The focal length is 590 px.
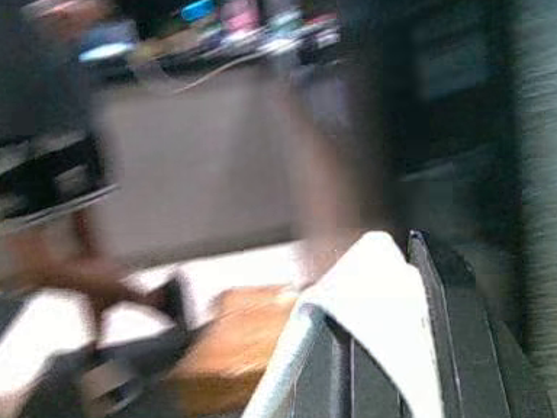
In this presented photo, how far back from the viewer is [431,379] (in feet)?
0.24

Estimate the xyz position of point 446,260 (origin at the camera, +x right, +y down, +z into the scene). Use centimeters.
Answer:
(2.7, 0.8, 9.1)

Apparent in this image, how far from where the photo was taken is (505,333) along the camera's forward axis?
0.08m

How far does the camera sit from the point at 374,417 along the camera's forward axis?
70 mm

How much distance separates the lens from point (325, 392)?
0.242 ft

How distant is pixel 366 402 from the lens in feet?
0.23

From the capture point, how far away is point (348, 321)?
81mm

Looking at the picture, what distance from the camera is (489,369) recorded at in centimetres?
7.3

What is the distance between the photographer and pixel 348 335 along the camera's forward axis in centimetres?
8.1

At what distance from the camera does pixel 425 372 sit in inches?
2.89
